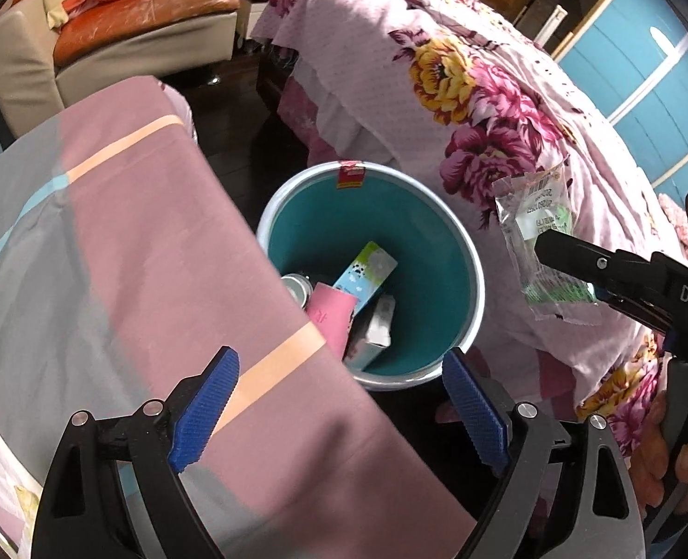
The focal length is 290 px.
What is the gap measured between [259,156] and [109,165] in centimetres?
75.1

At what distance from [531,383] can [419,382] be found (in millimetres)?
243

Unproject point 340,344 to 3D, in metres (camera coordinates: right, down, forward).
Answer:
(-0.004, 0.074, 0.318)

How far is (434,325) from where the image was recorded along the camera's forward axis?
32.8 cm

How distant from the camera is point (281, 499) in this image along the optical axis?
11.8cm

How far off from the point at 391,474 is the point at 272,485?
71 millimetres

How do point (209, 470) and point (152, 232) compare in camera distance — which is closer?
point (209, 470)

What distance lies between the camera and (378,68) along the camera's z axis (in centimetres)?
32.2

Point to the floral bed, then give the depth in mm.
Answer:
(509,114), 247 mm

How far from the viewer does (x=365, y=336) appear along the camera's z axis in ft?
1.25

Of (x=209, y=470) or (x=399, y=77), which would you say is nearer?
(x=209, y=470)

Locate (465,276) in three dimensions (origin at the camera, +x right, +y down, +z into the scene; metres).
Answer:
(0.135, -0.003, 0.299)

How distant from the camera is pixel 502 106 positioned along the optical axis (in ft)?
0.81

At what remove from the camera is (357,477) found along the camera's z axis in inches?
5.35

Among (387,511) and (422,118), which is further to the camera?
(422,118)

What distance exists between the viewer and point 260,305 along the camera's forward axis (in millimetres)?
155

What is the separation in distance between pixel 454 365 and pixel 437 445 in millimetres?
616

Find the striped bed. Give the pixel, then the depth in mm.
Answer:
(129, 253), 137 mm

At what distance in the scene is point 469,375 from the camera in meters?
0.09
